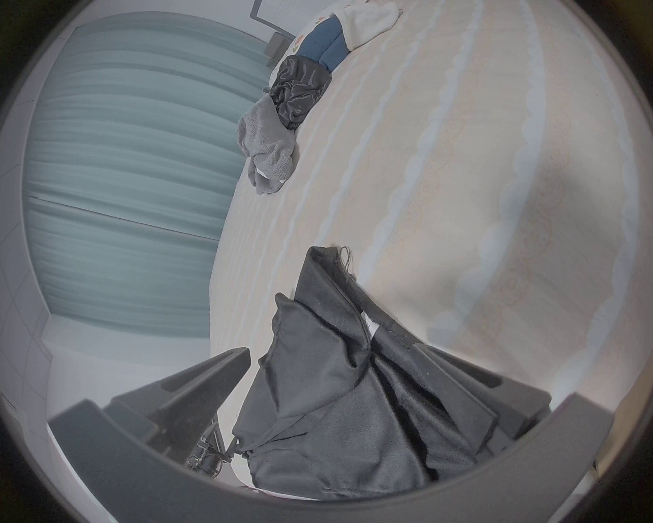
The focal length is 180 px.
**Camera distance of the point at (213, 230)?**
~144.3 cm

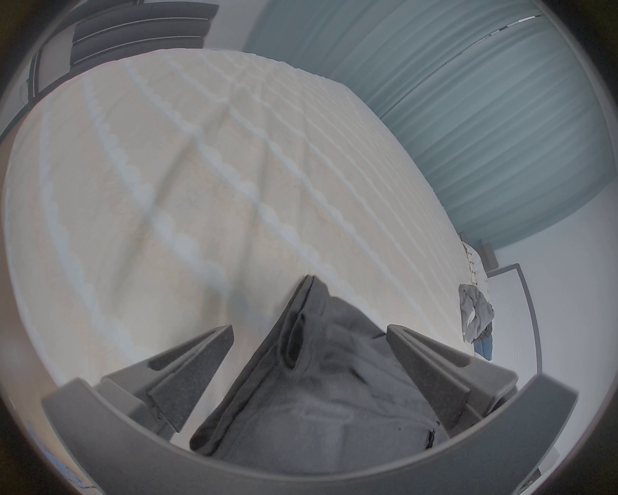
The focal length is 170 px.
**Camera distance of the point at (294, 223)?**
~17.0 cm

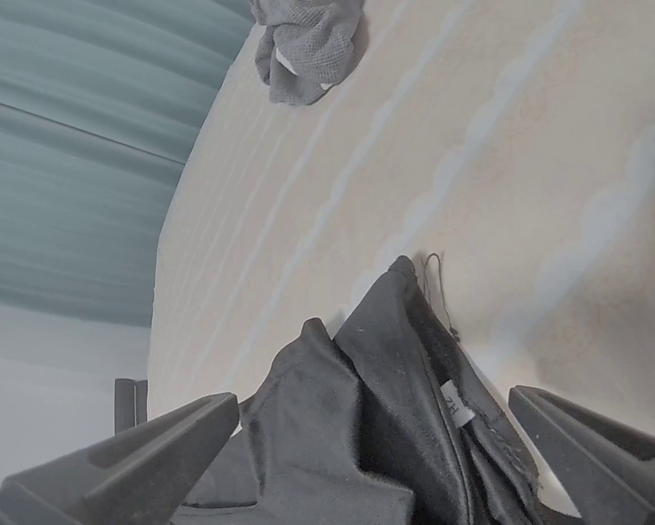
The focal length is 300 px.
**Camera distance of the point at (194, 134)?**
~141.3 cm

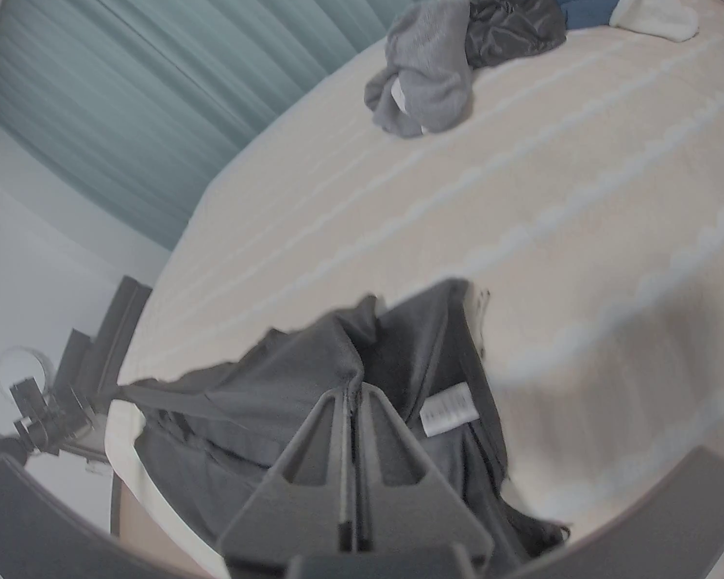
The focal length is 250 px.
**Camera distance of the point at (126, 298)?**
~163.2 cm

